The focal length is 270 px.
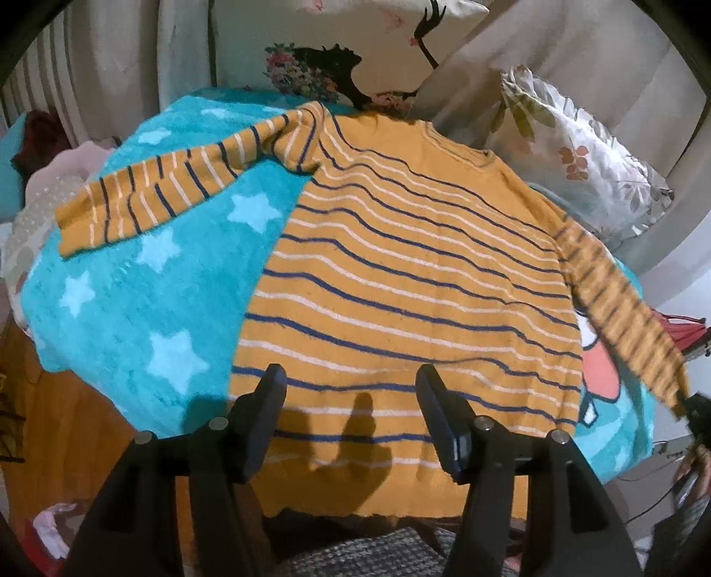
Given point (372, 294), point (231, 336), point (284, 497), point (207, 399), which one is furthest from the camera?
point (372, 294)

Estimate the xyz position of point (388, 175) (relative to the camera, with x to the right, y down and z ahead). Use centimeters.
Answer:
(4.3, -14.5, 29.9)

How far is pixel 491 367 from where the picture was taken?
0.747ft

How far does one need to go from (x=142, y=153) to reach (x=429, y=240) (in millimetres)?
399

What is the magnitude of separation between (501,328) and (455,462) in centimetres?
21.8

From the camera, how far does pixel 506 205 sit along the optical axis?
1.120ft

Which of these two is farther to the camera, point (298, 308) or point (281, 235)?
point (281, 235)

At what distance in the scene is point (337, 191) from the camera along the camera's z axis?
0.270 metres

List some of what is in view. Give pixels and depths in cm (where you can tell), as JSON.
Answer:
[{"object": "mustard sweater", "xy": [400, 275], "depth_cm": 25.1}, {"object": "turquoise star blanket", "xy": [146, 288], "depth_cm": 19.9}, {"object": "grey knit fabric", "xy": [377, 550]}]

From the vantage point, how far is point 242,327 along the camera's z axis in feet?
0.659

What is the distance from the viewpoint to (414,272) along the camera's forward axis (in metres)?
0.257

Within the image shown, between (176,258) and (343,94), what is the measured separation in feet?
1.121

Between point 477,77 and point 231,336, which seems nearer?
point 231,336

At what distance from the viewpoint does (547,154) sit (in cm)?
33.8

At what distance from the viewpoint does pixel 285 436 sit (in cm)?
17.1

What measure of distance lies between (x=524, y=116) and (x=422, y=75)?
180mm

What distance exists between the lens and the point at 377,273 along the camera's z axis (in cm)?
24.5

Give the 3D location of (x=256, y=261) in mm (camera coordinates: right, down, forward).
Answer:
(-86, -32, 235)
